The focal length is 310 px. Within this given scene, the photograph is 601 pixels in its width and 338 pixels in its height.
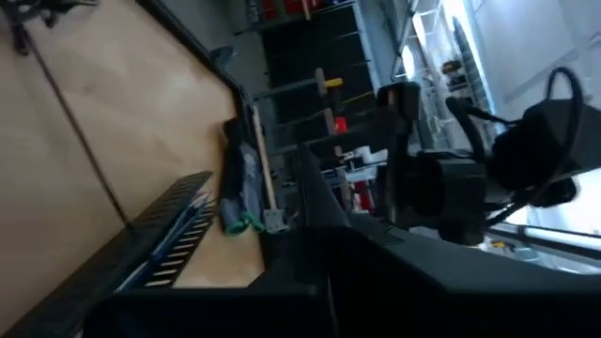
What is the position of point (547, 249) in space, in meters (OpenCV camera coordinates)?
(2.015, 0.641, 2.478)

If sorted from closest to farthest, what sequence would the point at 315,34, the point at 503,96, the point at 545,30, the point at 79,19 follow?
the point at 79,19 → the point at 545,30 → the point at 503,96 → the point at 315,34

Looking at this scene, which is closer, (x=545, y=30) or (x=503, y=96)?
(x=545, y=30)

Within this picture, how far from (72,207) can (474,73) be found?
435.9 centimetres

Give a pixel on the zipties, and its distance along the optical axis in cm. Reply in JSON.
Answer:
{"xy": [84, 141], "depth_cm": 26.4}

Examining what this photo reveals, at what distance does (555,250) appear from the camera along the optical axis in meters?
2.402

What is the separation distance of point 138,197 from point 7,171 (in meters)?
0.121

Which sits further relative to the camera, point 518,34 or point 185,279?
point 518,34

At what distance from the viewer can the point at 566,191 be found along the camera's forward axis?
275 millimetres

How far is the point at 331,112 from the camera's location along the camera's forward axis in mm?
2701

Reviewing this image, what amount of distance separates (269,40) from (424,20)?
233.5 centimetres

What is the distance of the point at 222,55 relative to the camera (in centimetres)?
60.7

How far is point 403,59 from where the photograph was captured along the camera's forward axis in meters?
4.553

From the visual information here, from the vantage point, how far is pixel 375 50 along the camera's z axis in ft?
15.064

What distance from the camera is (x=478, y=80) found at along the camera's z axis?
3685 millimetres

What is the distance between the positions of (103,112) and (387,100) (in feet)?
0.903

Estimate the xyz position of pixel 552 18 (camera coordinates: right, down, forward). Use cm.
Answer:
(225.0, -138.0, 270.8)

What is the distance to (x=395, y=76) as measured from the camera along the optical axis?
14.990 feet
